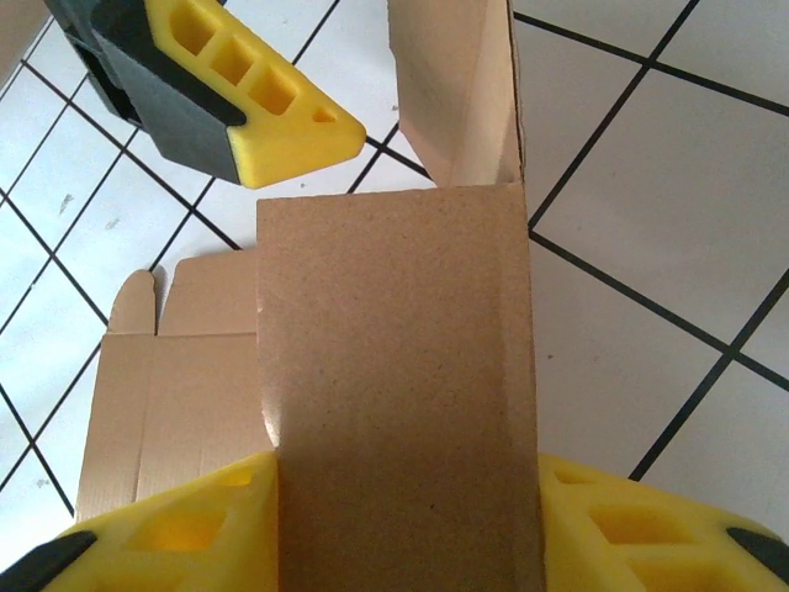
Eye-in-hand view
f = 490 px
Which of the image's two halves, left or right, should you print if you want the part of the cardboard @ x=176, y=400 out of the print? Right.
If the robot grabbed at the view's centre and missed the cardboard @ x=176, y=400, on which side of the cardboard @ x=176, y=400 did that attempt land, left or right? Right.
